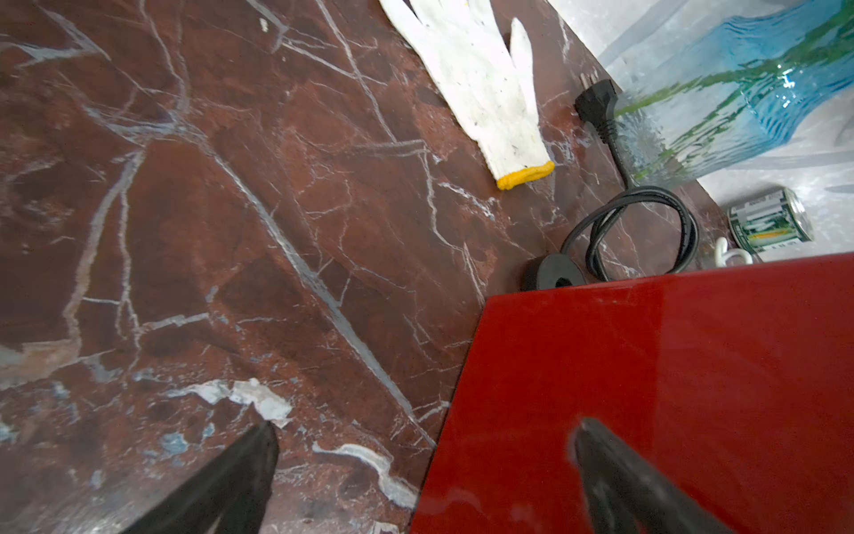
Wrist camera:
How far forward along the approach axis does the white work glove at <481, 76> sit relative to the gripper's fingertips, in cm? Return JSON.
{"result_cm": 24.2}
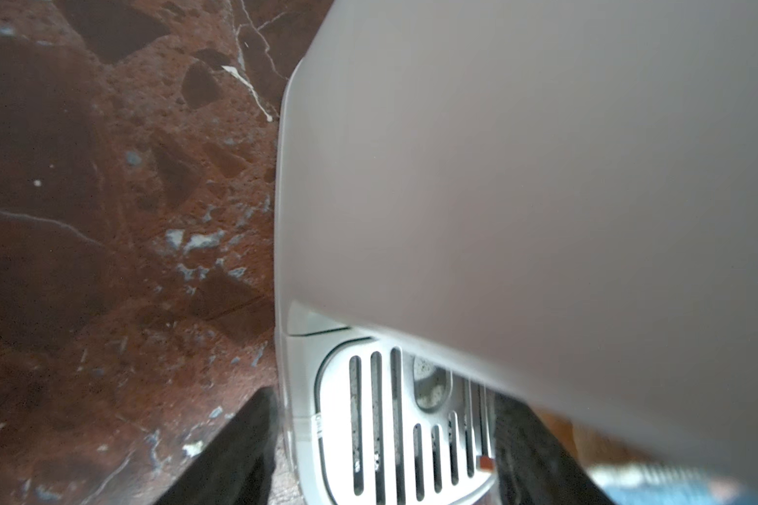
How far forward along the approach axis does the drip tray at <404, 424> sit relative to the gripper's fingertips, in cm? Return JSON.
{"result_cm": 3.0}
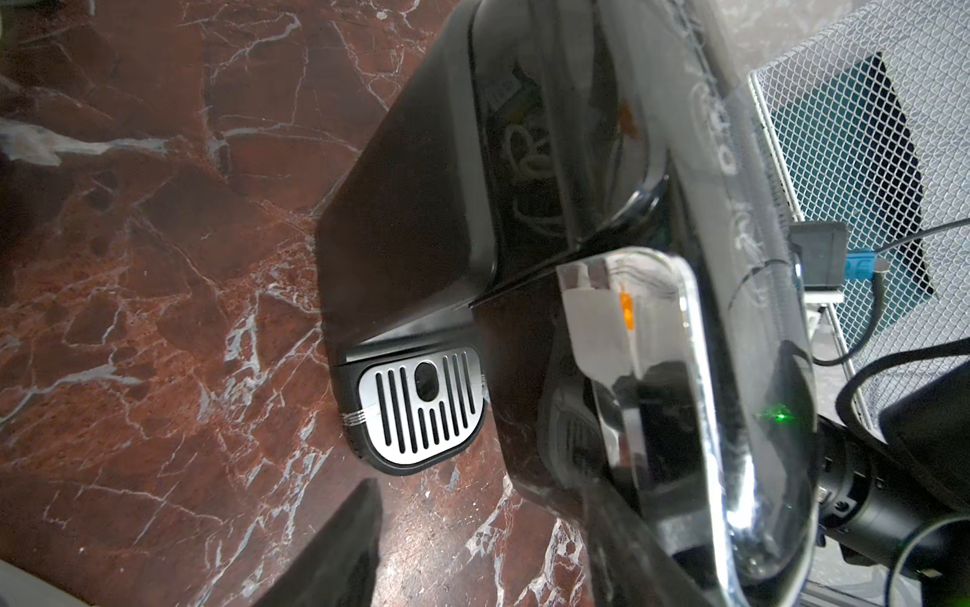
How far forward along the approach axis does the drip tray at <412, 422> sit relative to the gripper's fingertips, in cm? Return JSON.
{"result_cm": 12.1}
